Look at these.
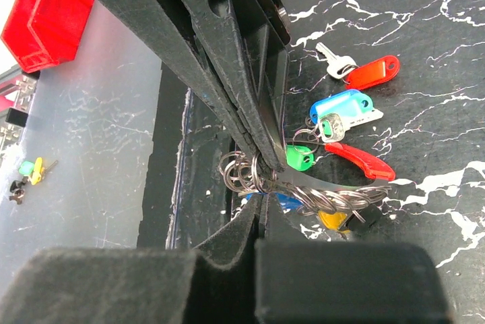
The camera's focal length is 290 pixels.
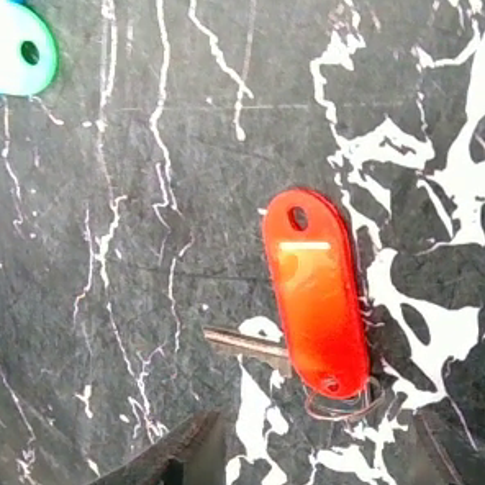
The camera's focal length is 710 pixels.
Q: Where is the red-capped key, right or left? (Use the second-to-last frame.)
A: Right.
